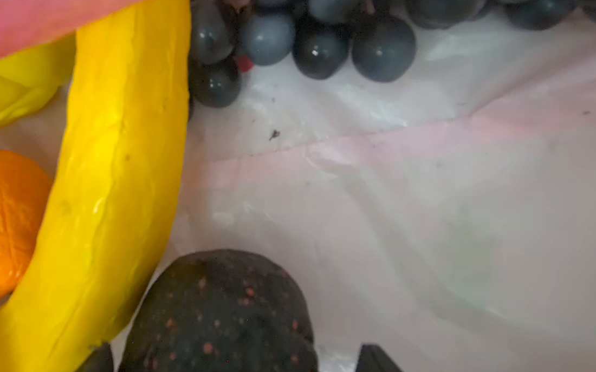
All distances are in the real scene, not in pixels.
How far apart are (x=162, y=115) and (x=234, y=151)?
52 millimetres

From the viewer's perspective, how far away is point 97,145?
74 mm

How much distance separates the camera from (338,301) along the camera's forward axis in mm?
132

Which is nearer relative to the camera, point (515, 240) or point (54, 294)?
point (54, 294)

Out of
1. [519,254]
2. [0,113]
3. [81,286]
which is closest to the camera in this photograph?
[81,286]

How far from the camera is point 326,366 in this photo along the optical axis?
0.132 m

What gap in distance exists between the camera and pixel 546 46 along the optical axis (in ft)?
0.443

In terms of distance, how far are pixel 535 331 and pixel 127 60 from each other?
0.143 m

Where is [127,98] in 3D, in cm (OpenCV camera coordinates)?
(-3.8, -1.8, 7.4)

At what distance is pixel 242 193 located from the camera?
0.133 m

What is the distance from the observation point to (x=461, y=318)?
133 millimetres

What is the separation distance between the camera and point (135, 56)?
0.242ft

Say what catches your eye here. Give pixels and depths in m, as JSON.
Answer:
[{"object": "banana", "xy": [115, 181], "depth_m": 0.075}, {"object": "plastic bag", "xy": [516, 236], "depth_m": 0.134}, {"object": "dark avocado-like fruit", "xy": [211, 309], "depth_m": 0.080}]

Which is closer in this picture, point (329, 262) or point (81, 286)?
point (81, 286)

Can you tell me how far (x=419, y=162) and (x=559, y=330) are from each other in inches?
2.51

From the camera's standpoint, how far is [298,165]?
5.25 inches

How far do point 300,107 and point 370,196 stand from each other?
0.125 feet

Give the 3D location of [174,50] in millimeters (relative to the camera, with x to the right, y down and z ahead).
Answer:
(-30, -31, 83)
